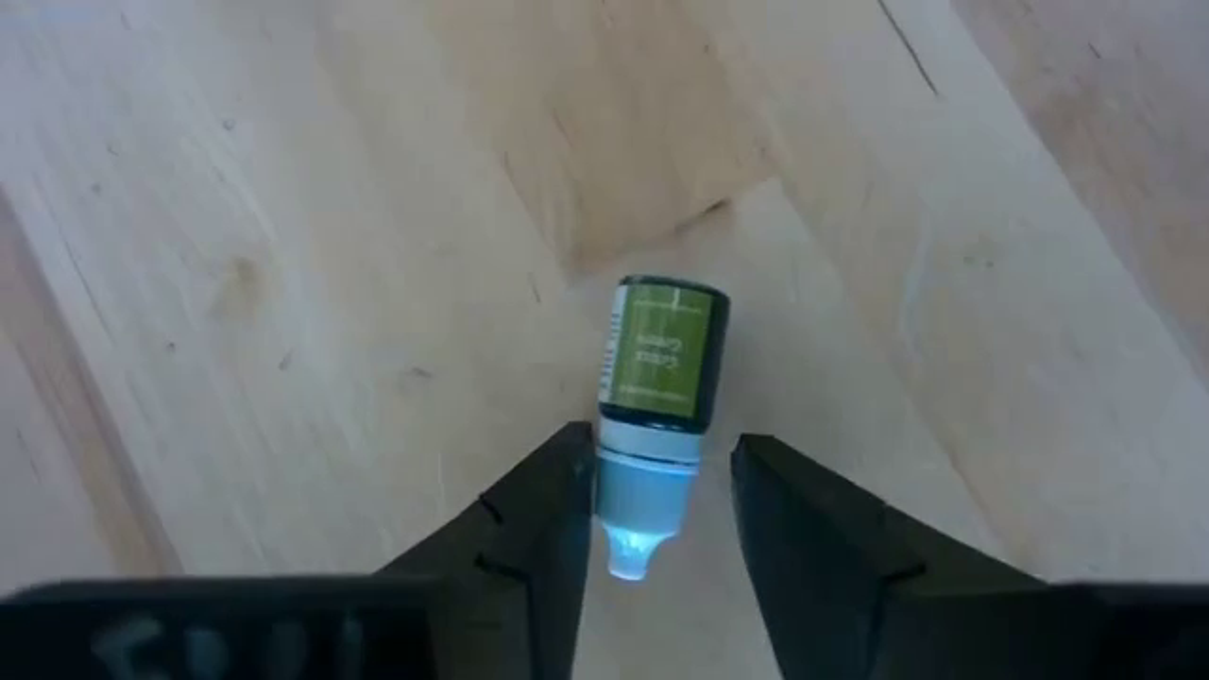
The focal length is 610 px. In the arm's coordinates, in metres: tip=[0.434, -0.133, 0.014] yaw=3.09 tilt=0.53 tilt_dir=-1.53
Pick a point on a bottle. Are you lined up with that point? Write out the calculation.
Bottle: at (662, 367)
Where the gripper would land: (666, 452)
Gap right in the picture ≈ -0.001 m
Gap up in the picture ≈ 0.014 m
Picture right, in the arm's axes = (cos(yaw), sin(yaw)) = (cos(3.09), sin(3.09)) = (-0.999, 0.052)
Picture up, in the arm's axes = (-sin(yaw), cos(yaw)) = (-0.052, -0.999)
Move = gap right * picture right + gap up * picture up = -0.001 * (-0.999, 0.052) + 0.014 * (-0.052, -0.999) = (0.000, -0.014) m
New position = tip + move = (0.434, -0.133) + (0.000, -0.014) = (0.434, -0.147) m
Distance to move = sqrt(0.000^2 + (-0.014)^2) = 0.014 m
Lined up (within 0.02 m)? 0.014 < 0.02, so yes
